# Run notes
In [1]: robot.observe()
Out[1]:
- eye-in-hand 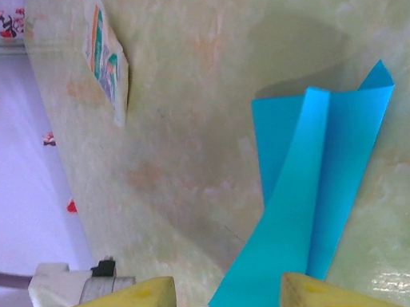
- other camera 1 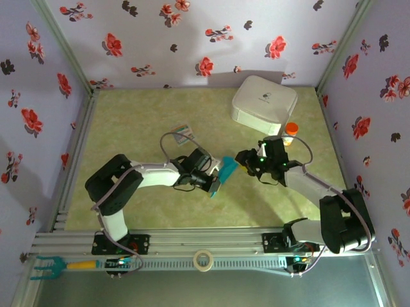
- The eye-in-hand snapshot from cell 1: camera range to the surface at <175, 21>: 22.9cm
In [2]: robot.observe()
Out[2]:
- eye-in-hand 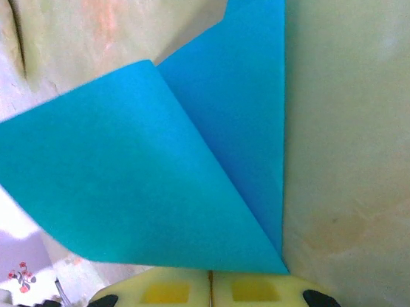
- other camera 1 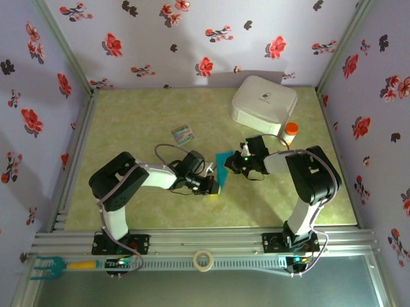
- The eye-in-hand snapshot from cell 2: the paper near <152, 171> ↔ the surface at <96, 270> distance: 24.4cm
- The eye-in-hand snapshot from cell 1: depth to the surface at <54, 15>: 47.7cm
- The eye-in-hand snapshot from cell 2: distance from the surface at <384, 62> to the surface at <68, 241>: 6.9cm
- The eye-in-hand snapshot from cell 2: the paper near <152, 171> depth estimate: 5.7cm
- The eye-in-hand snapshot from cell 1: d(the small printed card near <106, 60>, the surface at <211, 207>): 17.0cm
